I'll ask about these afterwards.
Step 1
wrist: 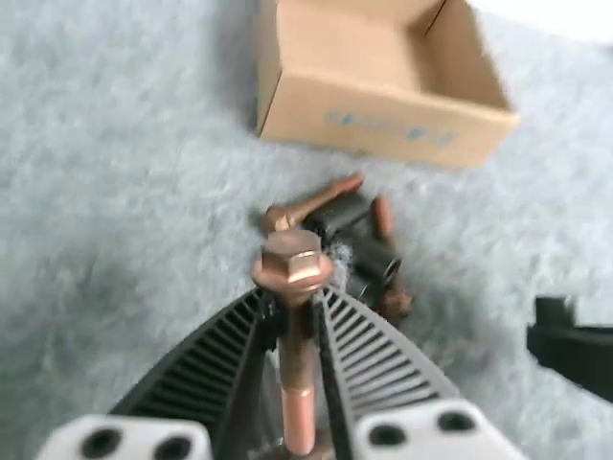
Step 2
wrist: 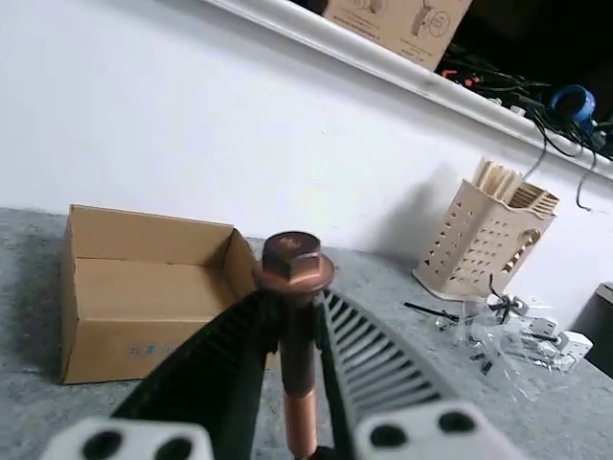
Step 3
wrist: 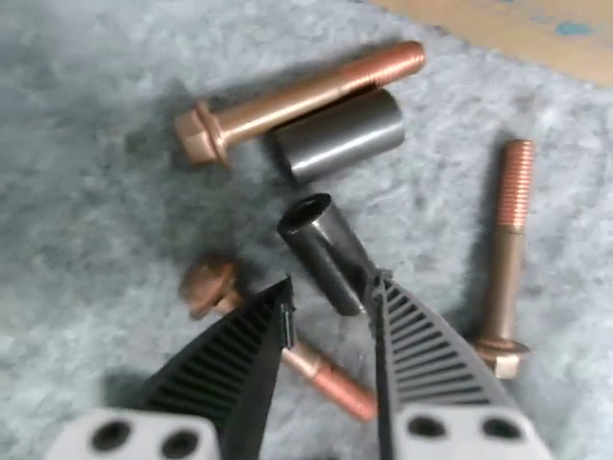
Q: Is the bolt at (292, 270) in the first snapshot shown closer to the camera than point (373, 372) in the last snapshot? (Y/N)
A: Y.
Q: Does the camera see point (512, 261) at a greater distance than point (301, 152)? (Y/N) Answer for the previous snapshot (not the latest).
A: Y.
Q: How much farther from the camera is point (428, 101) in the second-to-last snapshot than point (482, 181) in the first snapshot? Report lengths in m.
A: 0.274
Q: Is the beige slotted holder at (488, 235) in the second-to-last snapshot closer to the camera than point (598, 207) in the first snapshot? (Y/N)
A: N.
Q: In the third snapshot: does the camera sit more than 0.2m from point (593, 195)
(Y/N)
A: N.
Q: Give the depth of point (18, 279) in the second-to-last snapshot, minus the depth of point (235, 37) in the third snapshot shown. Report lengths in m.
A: 0.205
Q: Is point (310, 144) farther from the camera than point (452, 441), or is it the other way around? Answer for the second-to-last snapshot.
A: point (310, 144)
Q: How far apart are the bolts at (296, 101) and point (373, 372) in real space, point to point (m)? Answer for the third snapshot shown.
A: 0.086
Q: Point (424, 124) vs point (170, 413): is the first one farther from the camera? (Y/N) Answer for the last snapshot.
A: Y.
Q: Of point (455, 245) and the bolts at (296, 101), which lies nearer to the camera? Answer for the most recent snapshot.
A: bolts at (296, 101)
